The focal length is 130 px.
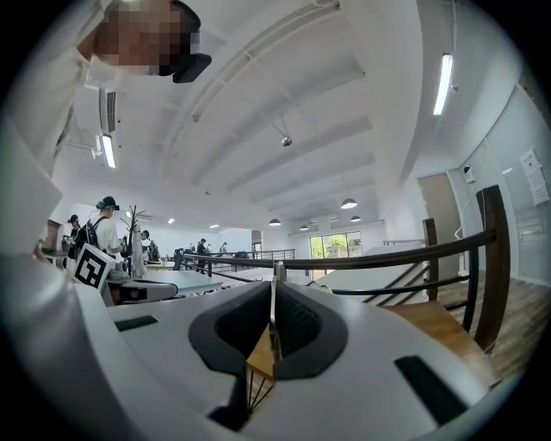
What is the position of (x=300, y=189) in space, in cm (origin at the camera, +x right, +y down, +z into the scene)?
(109.0, -121.6, 556.0)

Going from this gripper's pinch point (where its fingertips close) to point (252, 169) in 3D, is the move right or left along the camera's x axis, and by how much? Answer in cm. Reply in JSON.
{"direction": "left", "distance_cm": 78.3}

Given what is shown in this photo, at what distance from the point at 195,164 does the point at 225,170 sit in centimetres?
104.0

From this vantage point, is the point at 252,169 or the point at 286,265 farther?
the point at 252,169

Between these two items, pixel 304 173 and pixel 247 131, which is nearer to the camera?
pixel 247 131

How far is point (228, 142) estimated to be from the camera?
301.5 cm

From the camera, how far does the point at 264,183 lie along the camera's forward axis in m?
5.267

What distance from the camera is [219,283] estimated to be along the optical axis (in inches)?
54.30

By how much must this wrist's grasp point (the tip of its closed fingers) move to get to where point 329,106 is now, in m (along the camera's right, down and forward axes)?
(1.168, -2.441, 2.045)

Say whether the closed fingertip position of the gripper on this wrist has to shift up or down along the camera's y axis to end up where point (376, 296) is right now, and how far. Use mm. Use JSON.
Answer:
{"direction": "down", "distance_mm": 1296}

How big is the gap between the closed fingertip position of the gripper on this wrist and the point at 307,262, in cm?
92.2

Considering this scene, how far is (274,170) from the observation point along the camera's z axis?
173.94 inches

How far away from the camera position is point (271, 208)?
6775mm

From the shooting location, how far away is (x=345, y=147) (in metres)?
3.330

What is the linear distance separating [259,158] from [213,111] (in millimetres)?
1921

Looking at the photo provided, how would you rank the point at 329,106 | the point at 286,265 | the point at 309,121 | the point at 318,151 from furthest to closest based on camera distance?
1. the point at 318,151
2. the point at 309,121
3. the point at 329,106
4. the point at 286,265

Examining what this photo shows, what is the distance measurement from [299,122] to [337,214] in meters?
5.351

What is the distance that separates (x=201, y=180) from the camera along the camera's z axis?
4.466 metres

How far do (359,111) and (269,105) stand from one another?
2067 millimetres

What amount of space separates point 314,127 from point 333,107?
662 millimetres

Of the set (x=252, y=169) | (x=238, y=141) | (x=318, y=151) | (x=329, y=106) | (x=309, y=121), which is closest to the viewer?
(x=329, y=106)

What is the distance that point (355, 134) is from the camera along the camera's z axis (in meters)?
2.676

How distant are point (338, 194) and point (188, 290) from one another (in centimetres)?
606.8

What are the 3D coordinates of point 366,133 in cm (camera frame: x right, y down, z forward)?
(245.8, -228.1, 269.7)

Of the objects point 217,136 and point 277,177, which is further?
point 277,177

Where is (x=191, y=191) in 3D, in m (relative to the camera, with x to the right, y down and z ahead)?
(-3.500, -1.085, 4.821)

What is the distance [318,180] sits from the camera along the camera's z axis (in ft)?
15.700
